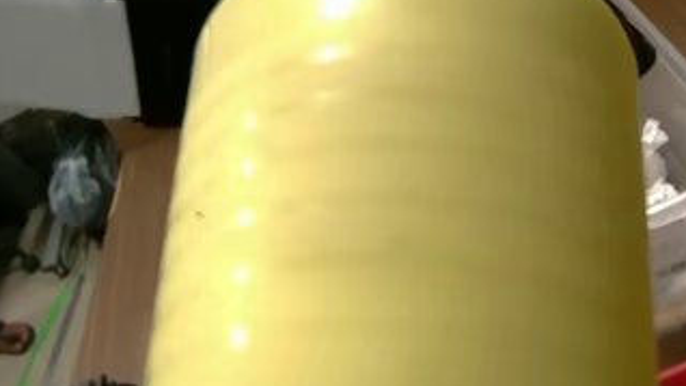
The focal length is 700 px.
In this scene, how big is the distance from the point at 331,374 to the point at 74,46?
0.693 ft

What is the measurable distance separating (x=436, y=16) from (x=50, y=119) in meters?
2.354

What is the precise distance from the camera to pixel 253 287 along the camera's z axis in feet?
0.238

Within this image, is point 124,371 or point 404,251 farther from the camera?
point 124,371

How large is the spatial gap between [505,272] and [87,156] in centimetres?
201.5

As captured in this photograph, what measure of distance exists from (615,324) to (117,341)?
66.1 cm

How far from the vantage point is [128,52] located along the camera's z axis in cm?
24.5

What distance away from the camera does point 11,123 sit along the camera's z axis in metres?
2.252

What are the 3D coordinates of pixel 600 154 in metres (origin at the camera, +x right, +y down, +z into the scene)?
(0.031, -0.005, 0.081)

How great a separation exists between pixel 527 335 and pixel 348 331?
0.018 meters

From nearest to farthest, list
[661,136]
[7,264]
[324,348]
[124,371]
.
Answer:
[324,348], [661,136], [124,371], [7,264]

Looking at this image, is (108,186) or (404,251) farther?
(108,186)

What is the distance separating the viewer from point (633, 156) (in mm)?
88

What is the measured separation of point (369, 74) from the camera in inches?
2.98

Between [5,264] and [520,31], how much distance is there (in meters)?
2.700

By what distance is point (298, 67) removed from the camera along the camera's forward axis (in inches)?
3.11

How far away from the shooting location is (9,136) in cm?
228.6

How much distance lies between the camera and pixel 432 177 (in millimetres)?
71

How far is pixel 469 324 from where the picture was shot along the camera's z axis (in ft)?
0.219

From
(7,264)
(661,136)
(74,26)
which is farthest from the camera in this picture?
(7,264)

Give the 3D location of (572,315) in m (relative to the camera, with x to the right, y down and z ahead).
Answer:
(0.024, 0.013, 0.071)

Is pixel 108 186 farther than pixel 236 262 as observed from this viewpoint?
Yes

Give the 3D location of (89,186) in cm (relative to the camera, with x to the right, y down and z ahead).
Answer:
(-68.5, -1.9, 195.3)
